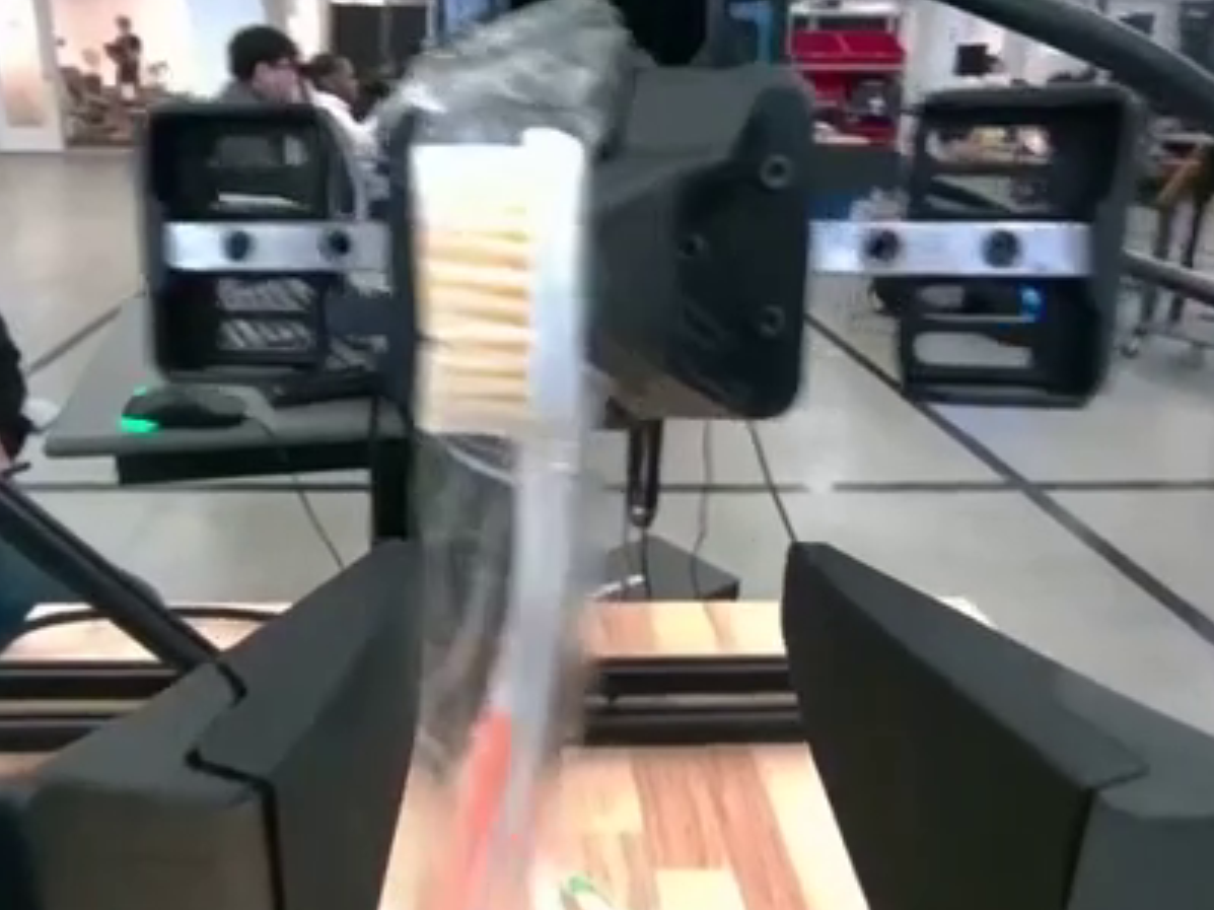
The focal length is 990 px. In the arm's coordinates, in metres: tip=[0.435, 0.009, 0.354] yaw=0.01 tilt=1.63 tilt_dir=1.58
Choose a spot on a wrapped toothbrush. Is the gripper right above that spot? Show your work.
Wrapped toothbrush: pixel (497, 260)
Going straight down, the gripper lands at: (606, 579)
Error right in the image ≈ -0.013 m
Error up in the image ≈ 0.002 m
Image right, in the arm's axes = (cos(yaw), sin(yaw)) = (cos(0.01), sin(0.01)) = (1.000, 0.010)
Image up, in the arm's axes = (-sin(yaw), cos(yaw)) = (-0.010, 1.000)
Move = error right × image right + error up × image up = -0.013 × (1.000, 0.010) + 0.002 × (-0.010, 1.000) = (-0.013, 0.002) m
New position = tip + move = (0.435, 0.009) + (-0.013, 0.002) = (0.422, 0.011) m
Distance to move = √((-0.013)² + 0.002²) = 0.013 m
Lined up (within 0.02 m)? 0.013 < 0.02, so yes
